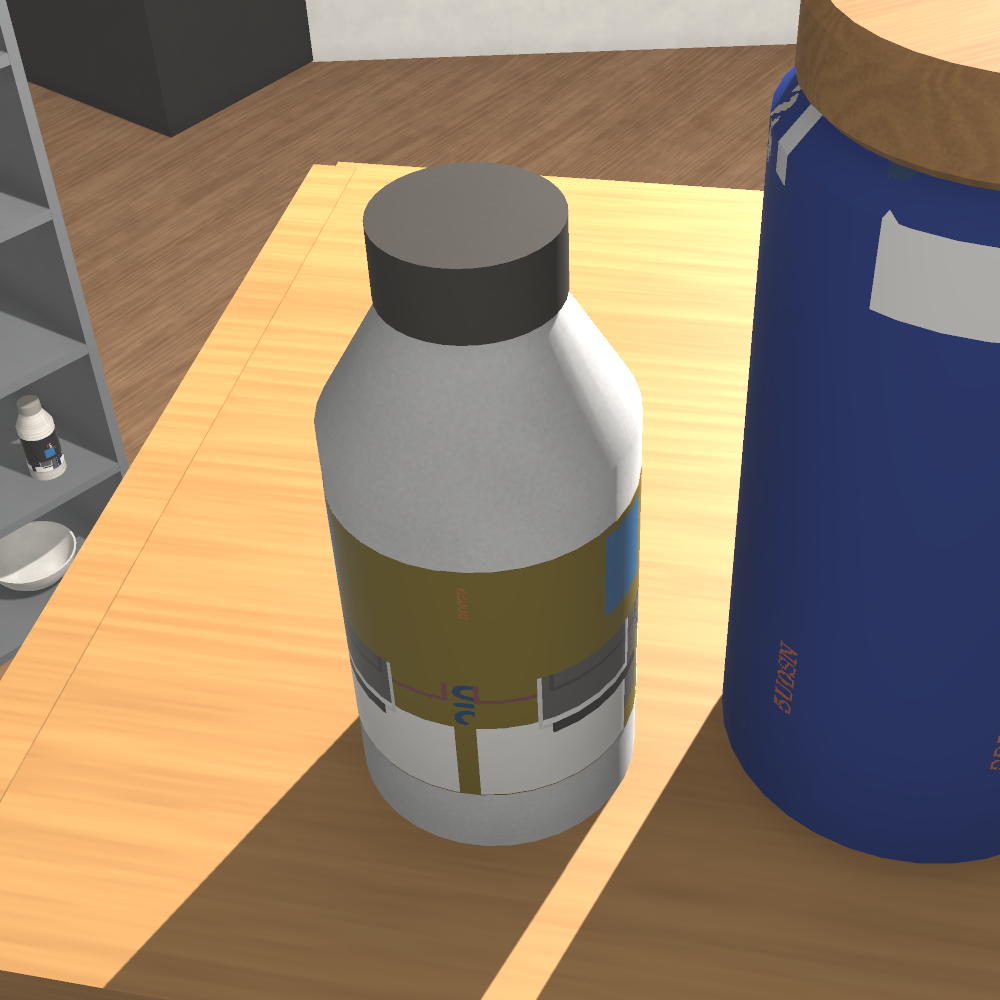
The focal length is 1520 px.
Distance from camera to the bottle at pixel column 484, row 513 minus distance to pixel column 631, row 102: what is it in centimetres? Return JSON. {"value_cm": -308.3}
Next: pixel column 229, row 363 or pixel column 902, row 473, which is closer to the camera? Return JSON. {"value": "pixel column 902, row 473"}
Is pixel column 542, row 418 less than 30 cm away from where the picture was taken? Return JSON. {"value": true}
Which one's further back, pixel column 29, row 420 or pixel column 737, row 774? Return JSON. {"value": "pixel column 29, row 420"}
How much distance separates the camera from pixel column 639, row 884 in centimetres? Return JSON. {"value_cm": 27.1}
